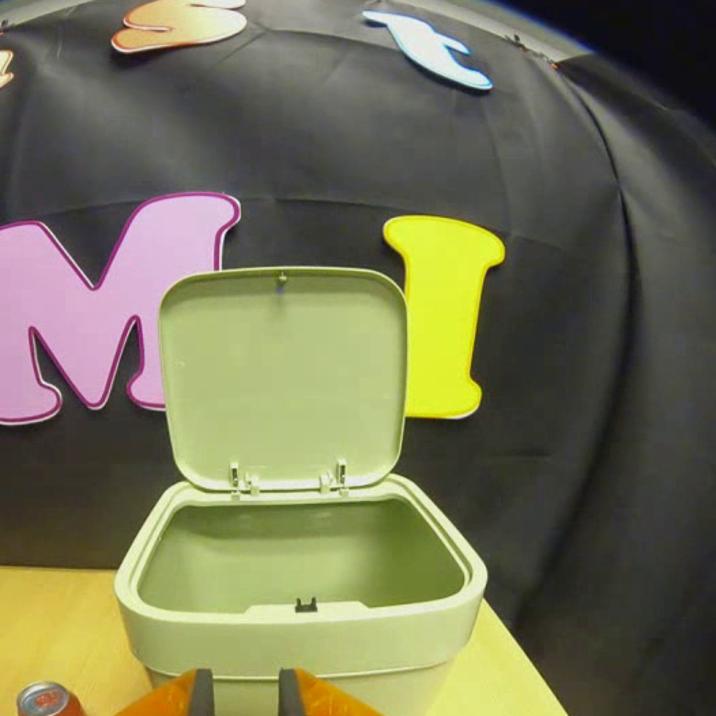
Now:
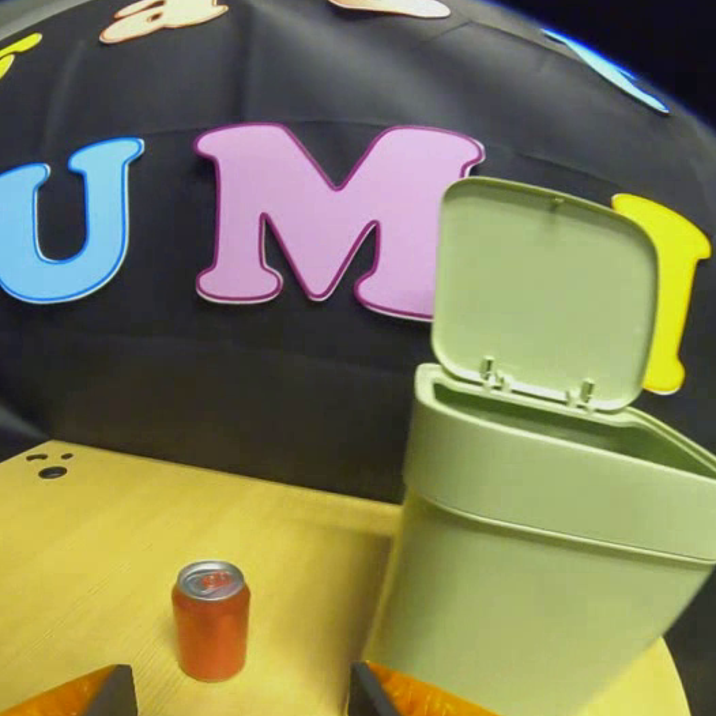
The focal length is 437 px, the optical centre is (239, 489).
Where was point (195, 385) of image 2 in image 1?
[11, 499]
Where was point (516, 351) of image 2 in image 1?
[260, 451]
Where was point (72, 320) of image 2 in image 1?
out of view
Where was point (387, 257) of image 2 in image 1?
[152, 353]
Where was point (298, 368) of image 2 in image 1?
[95, 471]
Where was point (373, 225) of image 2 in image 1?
[134, 321]
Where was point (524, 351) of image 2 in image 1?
[269, 449]
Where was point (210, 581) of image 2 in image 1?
[42, 701]
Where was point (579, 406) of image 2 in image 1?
[333, 489]
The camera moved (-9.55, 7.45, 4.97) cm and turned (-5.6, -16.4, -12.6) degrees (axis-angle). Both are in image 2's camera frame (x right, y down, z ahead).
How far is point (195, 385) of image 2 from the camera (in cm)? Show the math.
In image 1: (11, 499)
Lens distortion: too large to triangulate
Depth ≈ 66.3 cm
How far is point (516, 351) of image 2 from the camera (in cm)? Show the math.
In image 1: (260, 451)
Lens distortion: too large to triangulate
Depth ≈ 28.8 cm
